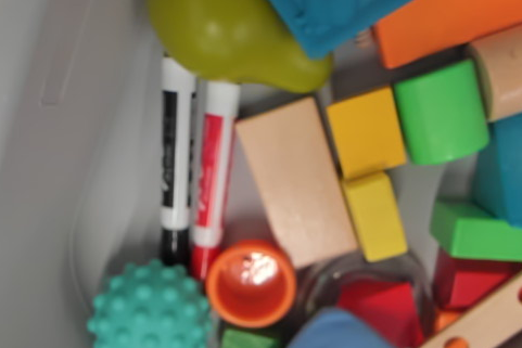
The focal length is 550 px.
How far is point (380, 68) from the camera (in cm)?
30.6
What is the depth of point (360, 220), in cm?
28.9
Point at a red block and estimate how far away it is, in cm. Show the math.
Location: (384, 304)
Endpoints: (354, 282), (421, 328)
Apparent span = sqrt((421 - 354)**2 + (328 - 282)**2) = 81 px
True span ~ 4.6 cm
Distance = focal length * true span / apparent span = 550 * 4.6 / 81 = 31.2 cm
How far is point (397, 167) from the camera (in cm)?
32.3
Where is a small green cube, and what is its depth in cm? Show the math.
Location: (463, 229)
Endpoints: (479, 258), (488, 215)
Apparent span = sqrt((488 - 479)**2 + (258 - 215)**2) = 44 px
True span ~ 2.4 cm
Distance = focal length * true span / apparent span = 550 * 2.4 / 44 = 30.0 cm
